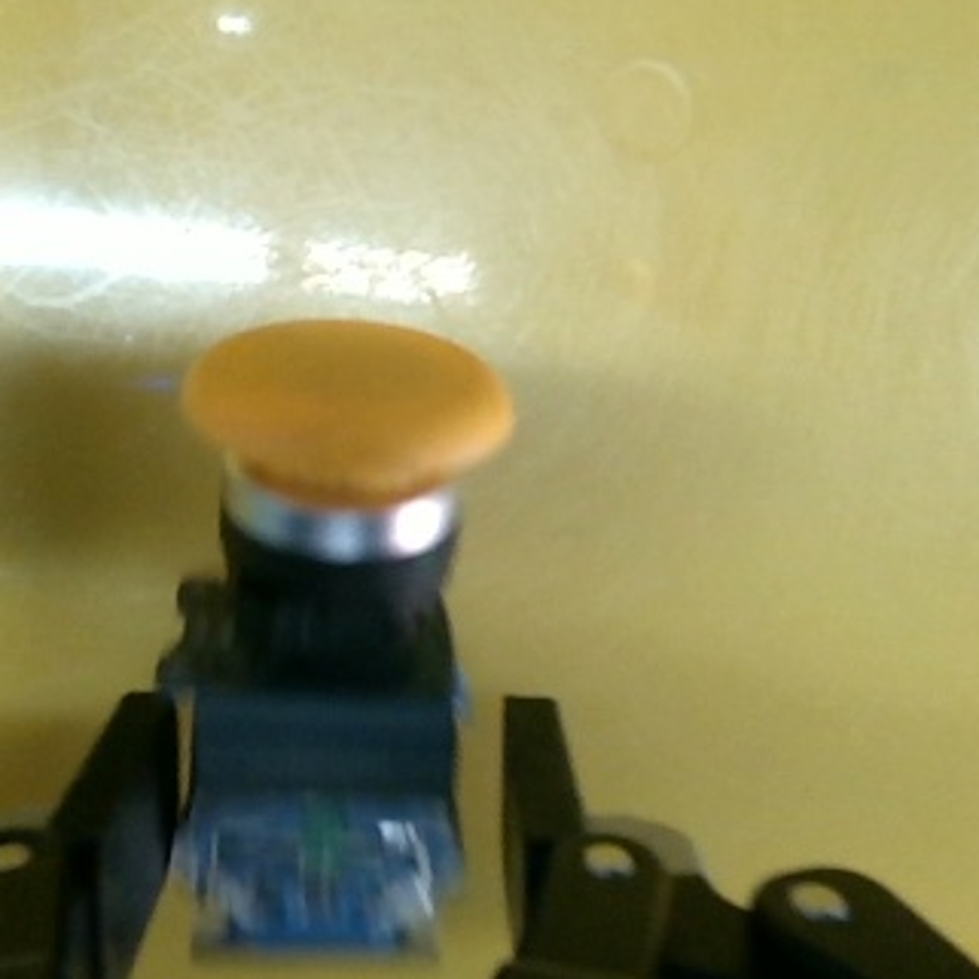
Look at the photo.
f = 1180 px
Q: If you had to point to where the yellow button @ (337, 410) isn't, would you point left or right of centre?
A: right
Q: In photo terms, if a rope tied to the yellow button @ (337, 410) is pulled rightwards, does the yellow button @ (337, 410) move toward the centre or away from the centre?
A: toward the centre
